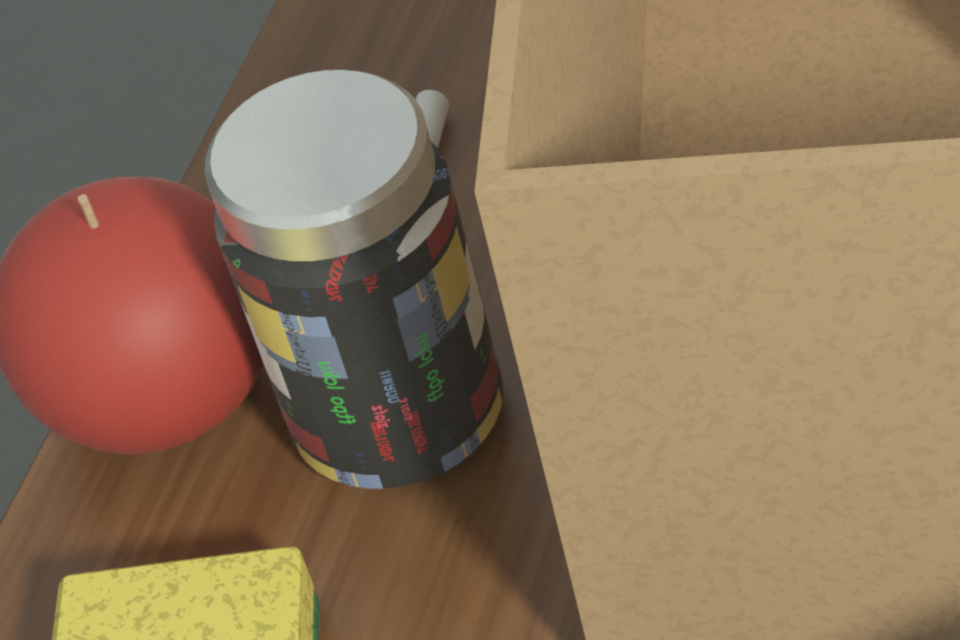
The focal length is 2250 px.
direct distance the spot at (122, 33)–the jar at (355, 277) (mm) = 1729
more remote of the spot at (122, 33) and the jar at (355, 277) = spot at (122, 33)
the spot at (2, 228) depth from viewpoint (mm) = 2055
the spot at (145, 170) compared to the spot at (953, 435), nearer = spot at (953, 435)
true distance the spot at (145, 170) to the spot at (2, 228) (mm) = 140
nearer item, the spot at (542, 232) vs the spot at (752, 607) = spot at (542, 232)
